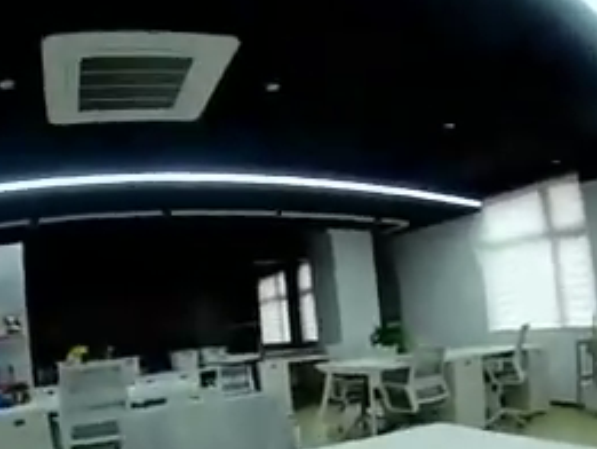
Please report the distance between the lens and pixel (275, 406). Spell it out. one hundred nineteen centimetres
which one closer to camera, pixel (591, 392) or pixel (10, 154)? pixel (10, 154)
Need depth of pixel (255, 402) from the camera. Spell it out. one hundred eighteen centimetres
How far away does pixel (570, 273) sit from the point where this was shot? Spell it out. four hundred seventy-two centimetres
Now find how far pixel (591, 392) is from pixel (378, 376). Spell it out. two hundred thirty-three centimetres
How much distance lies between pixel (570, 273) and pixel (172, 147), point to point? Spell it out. four hundred seventeen centimetres
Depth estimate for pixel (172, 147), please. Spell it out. three hundred sixty-four centimetres
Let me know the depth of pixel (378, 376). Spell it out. four hundred five centimetres
